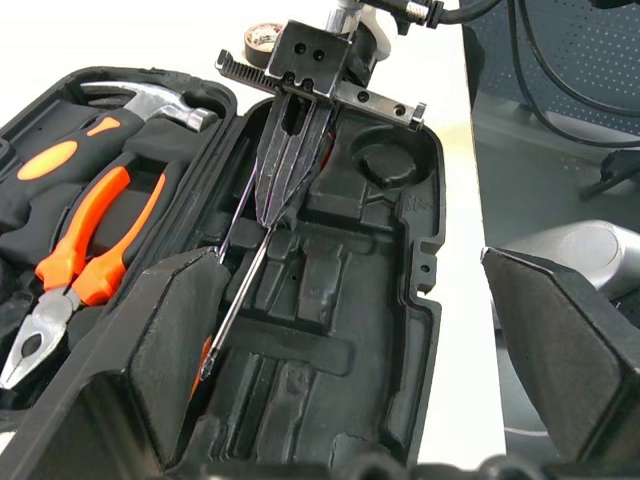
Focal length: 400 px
The range from the camera to the hammer at column 151, row 100 is 28.0 cm.
The actual distance between point column 317, row 317 and the hammer at column 151, row 100 is close to 20.0 cm.
Comparing point column 342, row 380 and point column 559, row 313, the smaller distance from the camera belongs to point column 559, row 313.
